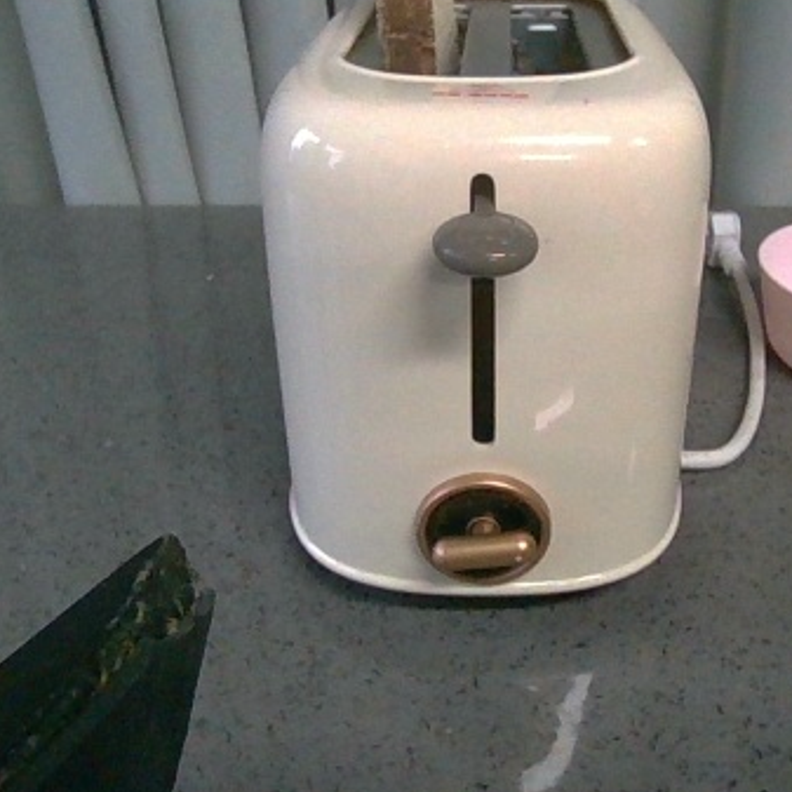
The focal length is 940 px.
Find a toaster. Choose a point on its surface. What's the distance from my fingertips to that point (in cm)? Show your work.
Where the fingertips would meet: pixel (567, 549), depth ≈ 10.2 cm
Toaster: pixel (482, 231), depth ≈ 21.0 cm
Forward = object depth - fingertip depth = 21.0 - 10.2 = 10.8 cm
Right of the fingertips ≈ -1.0 cm
Down from the fingertips ≈ -4.8 cm
Total distance = sqrt(forward^2 + right^2 + down^2) = sqrt(10.8^2 + (-1.0)^2 + (-4.8)^2) = 11.9 cm
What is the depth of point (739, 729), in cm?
26.2
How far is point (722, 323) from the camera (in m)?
0.468
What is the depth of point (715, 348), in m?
0.448
